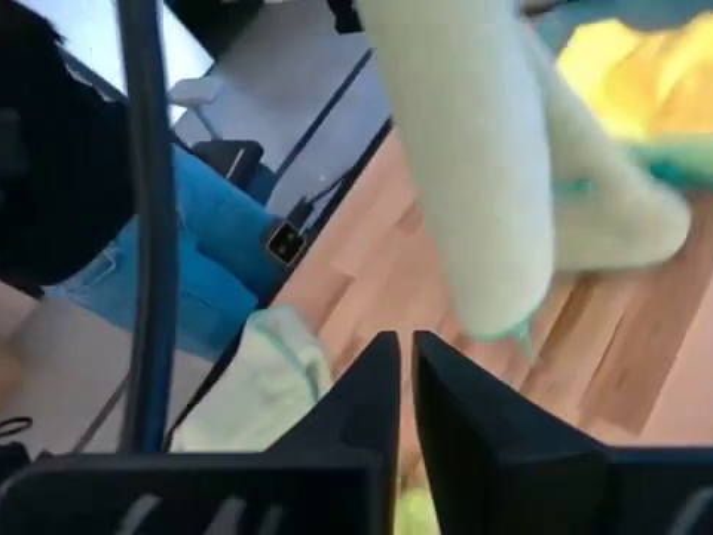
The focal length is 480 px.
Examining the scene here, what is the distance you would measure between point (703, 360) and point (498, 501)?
13.66 inches

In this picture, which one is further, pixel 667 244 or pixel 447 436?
pixel 667 244

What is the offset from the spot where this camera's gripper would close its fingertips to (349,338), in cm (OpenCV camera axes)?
(-1.8, 5.3, 38.1)

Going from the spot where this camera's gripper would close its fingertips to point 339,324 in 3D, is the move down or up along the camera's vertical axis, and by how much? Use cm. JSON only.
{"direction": "down", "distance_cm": 4.1}

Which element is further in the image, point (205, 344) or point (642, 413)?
point (205, 344)

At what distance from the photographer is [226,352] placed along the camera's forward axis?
0.575 m

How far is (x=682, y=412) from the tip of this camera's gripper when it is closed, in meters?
0.299

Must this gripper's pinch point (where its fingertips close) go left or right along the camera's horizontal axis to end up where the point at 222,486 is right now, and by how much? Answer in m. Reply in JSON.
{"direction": "left", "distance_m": 0.021}

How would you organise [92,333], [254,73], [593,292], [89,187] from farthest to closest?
[254,73] → [92,333] → [89,187] → [593,292]

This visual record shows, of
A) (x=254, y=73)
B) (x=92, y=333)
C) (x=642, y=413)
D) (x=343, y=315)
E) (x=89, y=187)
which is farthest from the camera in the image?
(x=254, y=73)

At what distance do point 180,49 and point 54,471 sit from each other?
12.158 ft

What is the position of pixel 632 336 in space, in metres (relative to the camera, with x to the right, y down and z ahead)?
(0.205, 0.051, 0.354)

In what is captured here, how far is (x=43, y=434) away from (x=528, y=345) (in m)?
2.500

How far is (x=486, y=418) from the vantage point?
0.215 feet

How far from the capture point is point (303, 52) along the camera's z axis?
2836 mm

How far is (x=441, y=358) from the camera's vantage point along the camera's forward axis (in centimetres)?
8.8

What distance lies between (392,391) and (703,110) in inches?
16.77

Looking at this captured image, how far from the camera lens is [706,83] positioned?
38.3 centimetres

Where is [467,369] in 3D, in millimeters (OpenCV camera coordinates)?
(19, 18, 83)

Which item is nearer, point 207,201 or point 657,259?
point 657,259

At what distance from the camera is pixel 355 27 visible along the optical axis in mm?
847

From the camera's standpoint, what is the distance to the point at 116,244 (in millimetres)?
583

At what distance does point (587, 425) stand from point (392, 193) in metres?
0.328

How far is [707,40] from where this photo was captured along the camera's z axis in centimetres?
39.1

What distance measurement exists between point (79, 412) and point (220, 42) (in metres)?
2.818

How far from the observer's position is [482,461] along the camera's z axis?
0.199 feet

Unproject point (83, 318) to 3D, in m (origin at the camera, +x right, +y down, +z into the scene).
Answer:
(-1.453, 0.273, 2.562)
